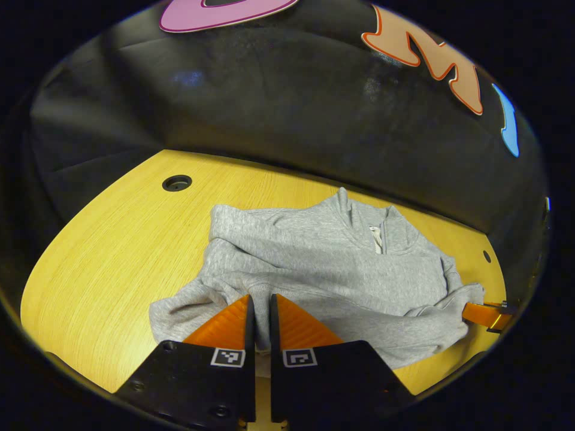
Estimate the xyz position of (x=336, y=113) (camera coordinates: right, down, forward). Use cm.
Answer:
(8.6, -18.7, 26.5)

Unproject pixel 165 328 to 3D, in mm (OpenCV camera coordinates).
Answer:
(-92, 102, 103)

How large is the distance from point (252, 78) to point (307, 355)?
363mm

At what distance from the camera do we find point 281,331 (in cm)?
8.7

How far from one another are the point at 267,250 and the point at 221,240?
0.159 ft

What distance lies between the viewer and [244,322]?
3.64 inches

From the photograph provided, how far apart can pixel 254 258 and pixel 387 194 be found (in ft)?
1.044

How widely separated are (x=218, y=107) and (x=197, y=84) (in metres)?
0.068

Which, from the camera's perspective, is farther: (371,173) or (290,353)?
(371,173)

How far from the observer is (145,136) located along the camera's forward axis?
1.039 feet

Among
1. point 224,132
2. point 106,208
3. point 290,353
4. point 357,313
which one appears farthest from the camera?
point 224,132

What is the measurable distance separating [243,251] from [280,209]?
10.0cm

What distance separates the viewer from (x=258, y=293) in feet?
0.442

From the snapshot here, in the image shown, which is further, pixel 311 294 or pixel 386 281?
pixel 386 281

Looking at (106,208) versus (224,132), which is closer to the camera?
(106,208)

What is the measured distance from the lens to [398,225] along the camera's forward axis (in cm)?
28.4

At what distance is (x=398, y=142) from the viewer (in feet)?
0.919

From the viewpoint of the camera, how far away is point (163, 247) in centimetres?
18.2

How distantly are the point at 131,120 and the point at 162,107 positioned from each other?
99 millimetres

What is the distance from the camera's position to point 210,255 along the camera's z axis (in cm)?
17.1

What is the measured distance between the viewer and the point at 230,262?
6.71 inches

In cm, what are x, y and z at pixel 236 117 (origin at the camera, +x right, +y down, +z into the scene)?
(-8.3, -19.8, 28.8)

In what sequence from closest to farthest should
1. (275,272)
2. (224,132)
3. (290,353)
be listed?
(290,353), (275,272), (224,132)
